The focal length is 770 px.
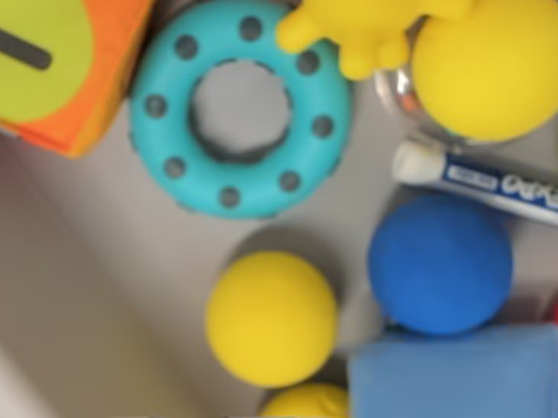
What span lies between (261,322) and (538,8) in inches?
5.99

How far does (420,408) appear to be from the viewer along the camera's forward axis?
34.8 centimetres

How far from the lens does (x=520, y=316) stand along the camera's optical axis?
397 mm

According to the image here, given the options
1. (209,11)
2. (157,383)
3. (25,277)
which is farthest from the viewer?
(157,383)

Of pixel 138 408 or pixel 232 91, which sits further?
pixel 232 91

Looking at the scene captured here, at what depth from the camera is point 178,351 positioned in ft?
1.242

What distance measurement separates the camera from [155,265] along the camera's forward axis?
37.2cm

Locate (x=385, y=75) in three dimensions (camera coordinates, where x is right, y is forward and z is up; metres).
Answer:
(0.044, 0.353, 0.055)

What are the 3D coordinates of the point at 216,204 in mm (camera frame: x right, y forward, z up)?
(-24, 348, 2)

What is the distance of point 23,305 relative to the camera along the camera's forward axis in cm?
29.7

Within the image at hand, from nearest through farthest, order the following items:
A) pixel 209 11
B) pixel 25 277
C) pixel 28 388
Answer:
1. pixel 28 388
2. pixel 25 277
3. pixel 209 11

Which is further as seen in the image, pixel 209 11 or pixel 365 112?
pixel 365 112

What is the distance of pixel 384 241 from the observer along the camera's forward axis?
0.342 metres

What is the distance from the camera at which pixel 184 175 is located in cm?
34.4

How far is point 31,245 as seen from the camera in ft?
1.058

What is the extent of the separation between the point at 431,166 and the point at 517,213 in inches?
1.77

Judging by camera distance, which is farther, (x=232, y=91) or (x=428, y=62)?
(x=232, y=91)

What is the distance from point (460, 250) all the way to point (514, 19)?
86mm

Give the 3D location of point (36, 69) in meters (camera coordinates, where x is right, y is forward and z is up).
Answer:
(-0.079, 0.278, 0.046)

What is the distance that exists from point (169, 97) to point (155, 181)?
0.037 meters

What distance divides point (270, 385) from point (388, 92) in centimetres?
13.1

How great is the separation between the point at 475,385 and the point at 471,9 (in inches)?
5.90

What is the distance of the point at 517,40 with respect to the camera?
302 mm
